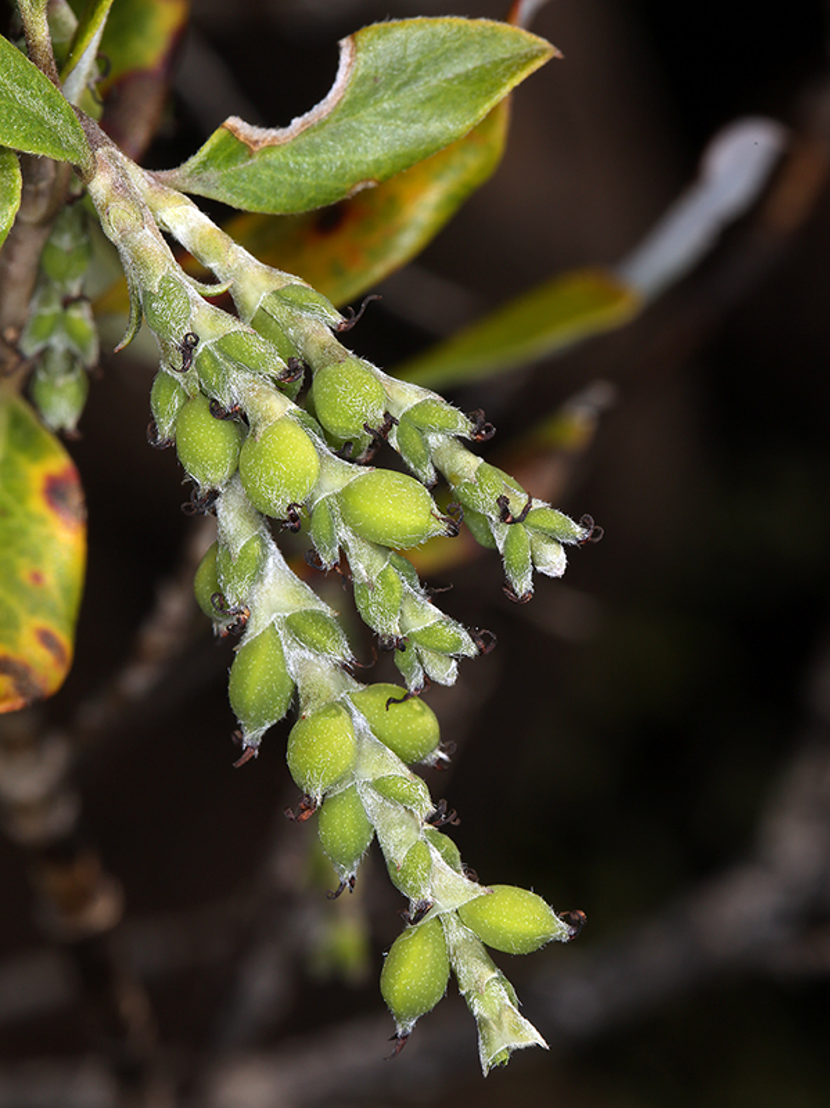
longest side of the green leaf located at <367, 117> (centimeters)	3.0
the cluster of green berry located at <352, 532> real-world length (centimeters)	6.7
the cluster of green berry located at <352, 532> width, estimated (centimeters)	2.4
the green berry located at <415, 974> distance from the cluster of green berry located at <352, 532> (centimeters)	2.9
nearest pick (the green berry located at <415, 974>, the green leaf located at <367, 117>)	green berry
